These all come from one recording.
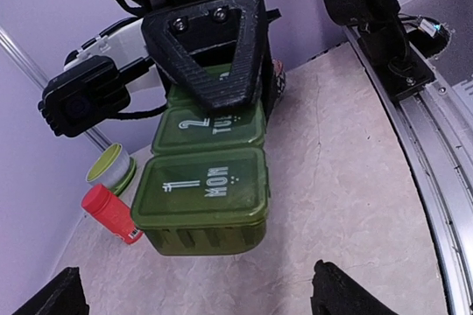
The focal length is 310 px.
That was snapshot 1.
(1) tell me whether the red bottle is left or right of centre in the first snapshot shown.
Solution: left
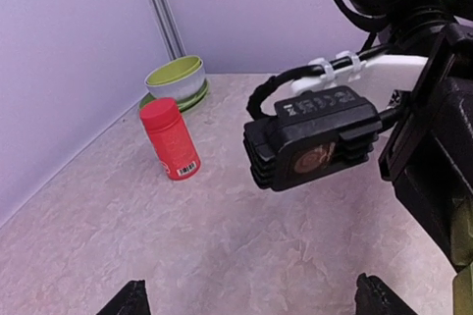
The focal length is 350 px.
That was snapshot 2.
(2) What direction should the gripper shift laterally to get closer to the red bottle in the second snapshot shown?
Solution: left
